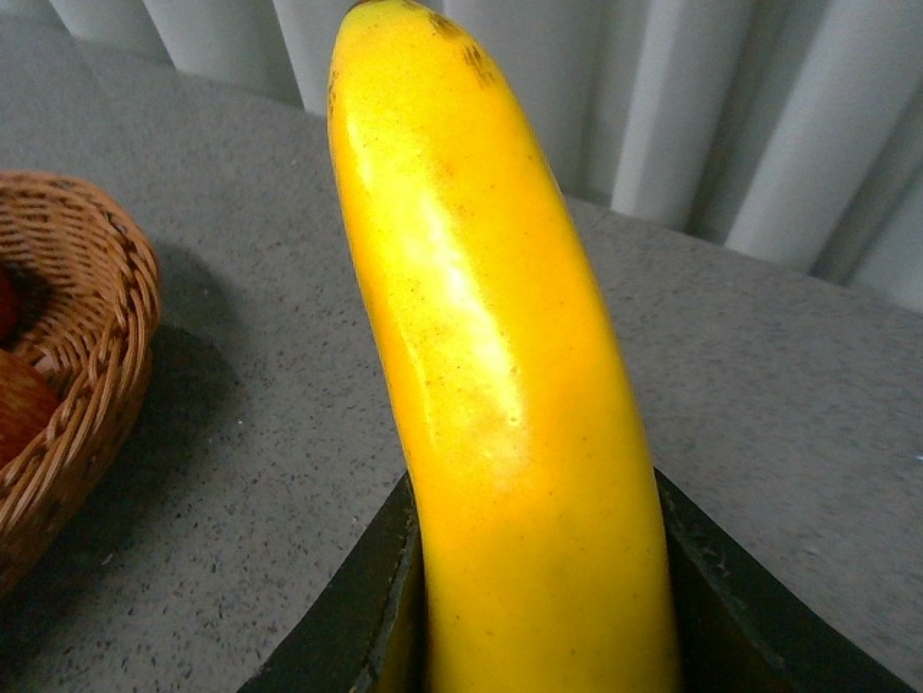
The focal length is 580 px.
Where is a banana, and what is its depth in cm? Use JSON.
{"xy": [521, 429], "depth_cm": 7.0}
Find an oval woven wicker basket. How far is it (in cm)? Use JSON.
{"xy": [81, 263], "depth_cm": 31.8}
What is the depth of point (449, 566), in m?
0.07
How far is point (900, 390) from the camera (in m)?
0.28
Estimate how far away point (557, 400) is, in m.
0.07
